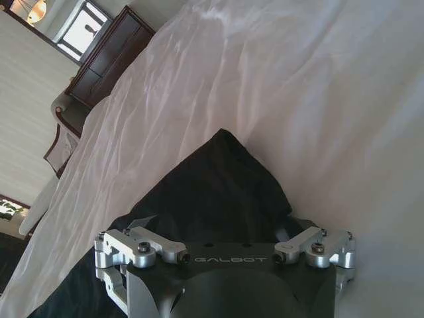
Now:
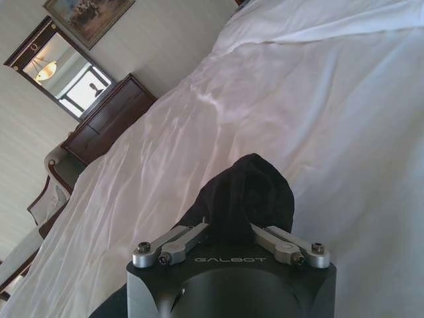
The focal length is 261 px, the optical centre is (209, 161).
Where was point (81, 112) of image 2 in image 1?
[80, 56]
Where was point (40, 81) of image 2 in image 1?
[32, 23]
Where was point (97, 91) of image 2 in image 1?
[94, 32]
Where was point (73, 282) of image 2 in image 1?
[90, 209]
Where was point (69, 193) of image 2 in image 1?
[79, 138]
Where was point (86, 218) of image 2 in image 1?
[96, 153]
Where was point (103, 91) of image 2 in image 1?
[100, 30]
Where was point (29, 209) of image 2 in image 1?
[45, 158]
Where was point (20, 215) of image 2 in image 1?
[39, 164]
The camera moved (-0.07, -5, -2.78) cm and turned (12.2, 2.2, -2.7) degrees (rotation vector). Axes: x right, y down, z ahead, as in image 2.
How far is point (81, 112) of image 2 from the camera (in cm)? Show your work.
Same point in image 1: (80, 56)
Lens distortion: small
Without the rotation = (80, 56) rotated by (-12.2, -2.2, 2.7) degrees = (79, 109)
Parallax in y = 109 - 112 = -3 px, too small to triangulate
Depth ≈ 327.5 cm
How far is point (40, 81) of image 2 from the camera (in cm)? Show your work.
Same point in image 1: (32, 23)
Lens distortion: small
Without the rotation = (32, 23) rotated by (-12.2, -2.2, 2.7) degrees = (38, 78)
Parallax in y = 78 - 81 = -3 px, too small to triangulate
Depth ≈ 306.4 cm
